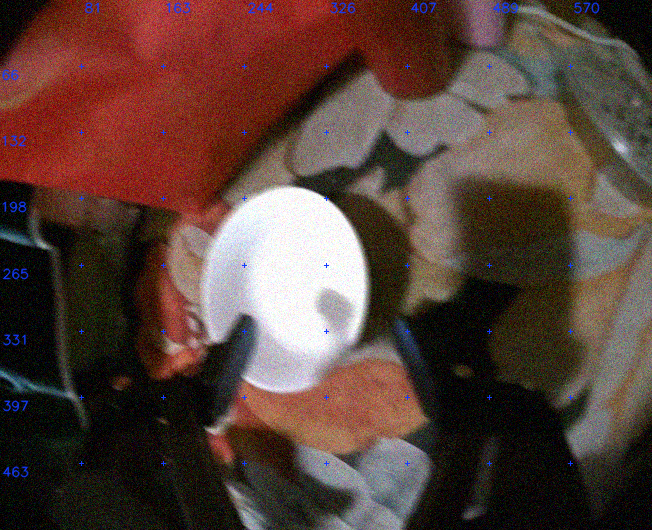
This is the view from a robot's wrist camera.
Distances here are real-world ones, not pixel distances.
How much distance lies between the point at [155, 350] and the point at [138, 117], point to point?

29.2 centimetres

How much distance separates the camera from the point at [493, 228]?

12.0 centimetres

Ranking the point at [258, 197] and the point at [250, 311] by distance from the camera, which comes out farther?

The point at [250, 311]

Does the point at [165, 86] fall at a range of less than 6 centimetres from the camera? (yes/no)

No

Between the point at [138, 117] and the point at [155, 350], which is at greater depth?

The point at [155, 350]

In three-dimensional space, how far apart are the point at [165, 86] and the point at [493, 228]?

21.7 centimetres

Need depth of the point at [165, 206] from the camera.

20.9 centimetres

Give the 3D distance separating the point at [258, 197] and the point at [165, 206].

13.9 centimetres

